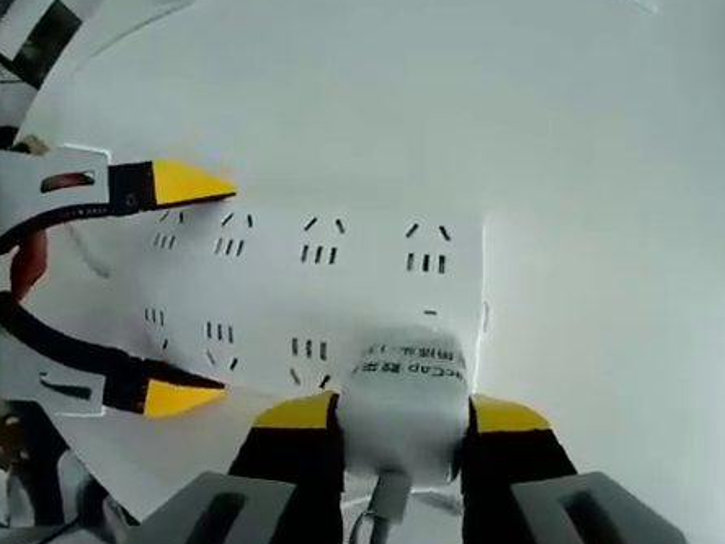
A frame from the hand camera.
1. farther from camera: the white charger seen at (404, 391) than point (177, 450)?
No.
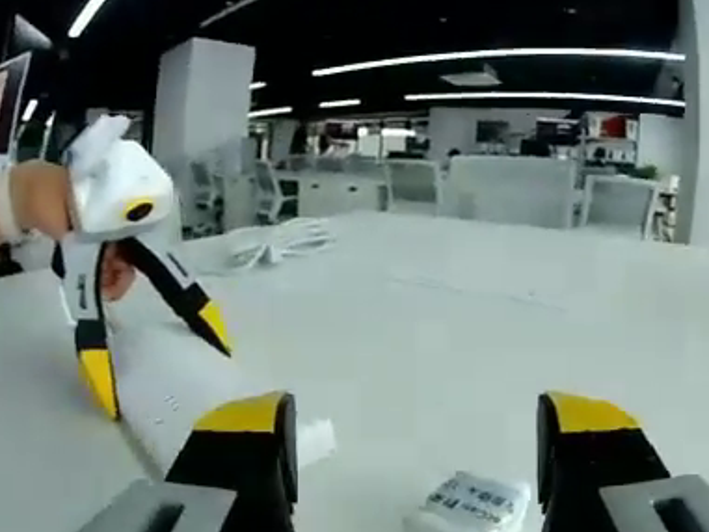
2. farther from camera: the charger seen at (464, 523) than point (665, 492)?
Yes.
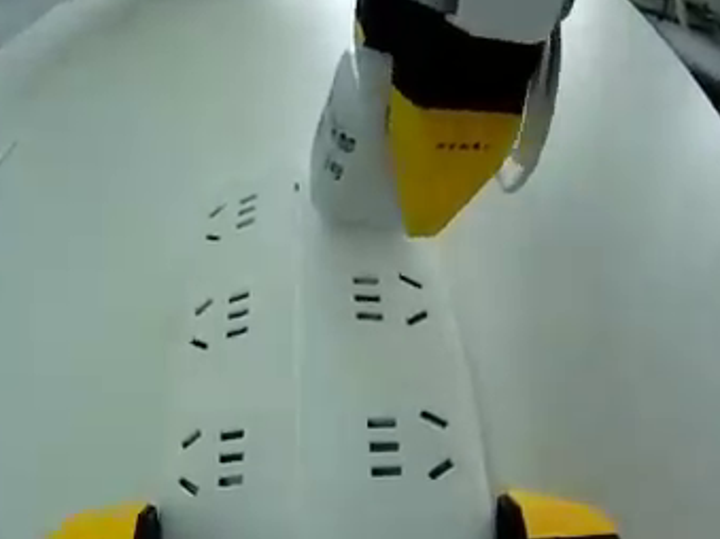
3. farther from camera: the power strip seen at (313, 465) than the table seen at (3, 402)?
No.
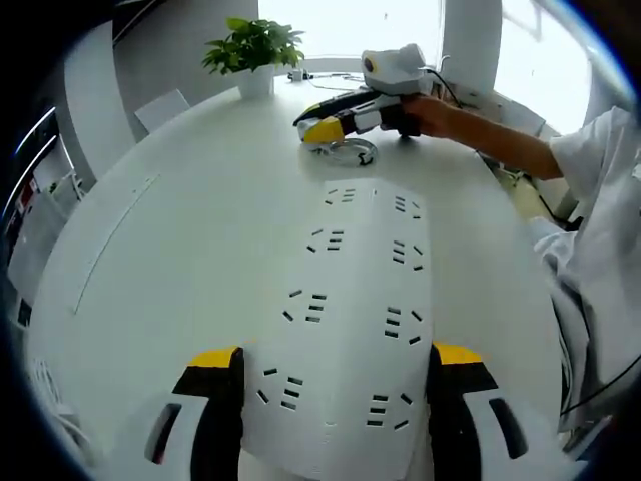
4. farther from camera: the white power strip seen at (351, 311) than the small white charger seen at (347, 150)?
No.
